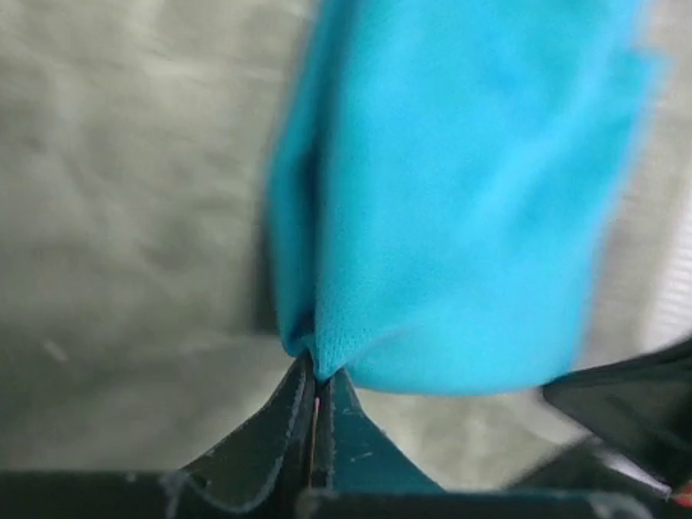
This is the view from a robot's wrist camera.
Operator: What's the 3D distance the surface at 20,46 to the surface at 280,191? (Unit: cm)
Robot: Looks like 7.0 centimeters.
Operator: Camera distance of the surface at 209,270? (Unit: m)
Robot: I'd say 0.152 meters.
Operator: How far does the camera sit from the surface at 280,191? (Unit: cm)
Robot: Depth: 16.2 centimeters.
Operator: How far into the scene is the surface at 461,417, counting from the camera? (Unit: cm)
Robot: The surface at 461,417 sits about 30.5 centimeters away.
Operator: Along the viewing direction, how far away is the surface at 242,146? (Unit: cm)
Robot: I'd estimate 15.2 centimeters.
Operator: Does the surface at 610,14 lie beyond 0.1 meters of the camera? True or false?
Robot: True
